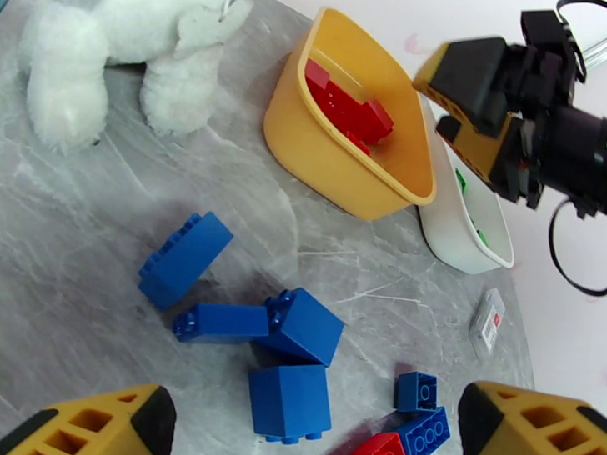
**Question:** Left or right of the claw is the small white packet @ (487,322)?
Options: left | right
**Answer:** right

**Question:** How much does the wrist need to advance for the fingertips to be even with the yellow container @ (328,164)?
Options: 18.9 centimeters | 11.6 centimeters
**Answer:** 18.9 centimeters

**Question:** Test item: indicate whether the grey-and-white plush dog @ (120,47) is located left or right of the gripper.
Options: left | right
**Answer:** left

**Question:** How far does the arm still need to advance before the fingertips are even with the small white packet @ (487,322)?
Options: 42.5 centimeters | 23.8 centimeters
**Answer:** 23.8 centimeters

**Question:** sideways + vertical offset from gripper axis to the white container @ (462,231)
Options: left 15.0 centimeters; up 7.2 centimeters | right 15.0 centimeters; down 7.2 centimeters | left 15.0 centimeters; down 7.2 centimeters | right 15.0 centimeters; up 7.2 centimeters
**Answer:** right 15.0 centimeters; down 7.2 centimeters

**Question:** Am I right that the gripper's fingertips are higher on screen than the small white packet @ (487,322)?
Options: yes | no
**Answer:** no

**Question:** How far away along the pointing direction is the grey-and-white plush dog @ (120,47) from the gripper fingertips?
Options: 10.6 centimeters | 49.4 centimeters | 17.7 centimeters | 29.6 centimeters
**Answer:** 10.6 centimeters

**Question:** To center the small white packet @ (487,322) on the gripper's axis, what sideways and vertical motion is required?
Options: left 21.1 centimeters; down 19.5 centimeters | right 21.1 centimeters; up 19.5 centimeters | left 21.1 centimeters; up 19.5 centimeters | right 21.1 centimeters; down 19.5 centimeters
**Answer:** right 21.1 centimeters; down 19.5 centimeters

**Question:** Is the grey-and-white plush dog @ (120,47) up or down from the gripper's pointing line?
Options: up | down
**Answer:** up

